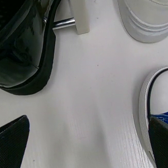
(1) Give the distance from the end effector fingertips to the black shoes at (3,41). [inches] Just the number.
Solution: 3.8
